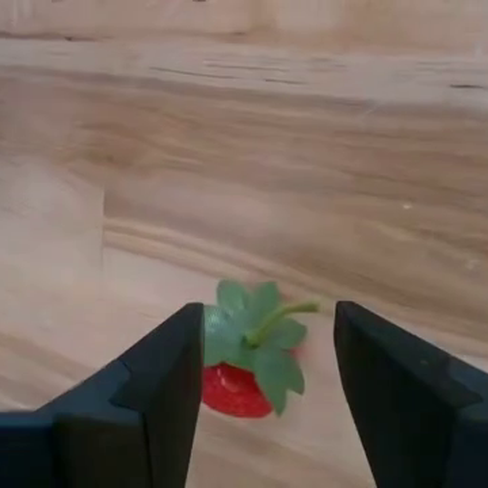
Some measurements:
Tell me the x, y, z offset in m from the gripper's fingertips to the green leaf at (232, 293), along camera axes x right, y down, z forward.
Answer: (-0.010, -0.004, 0.024)
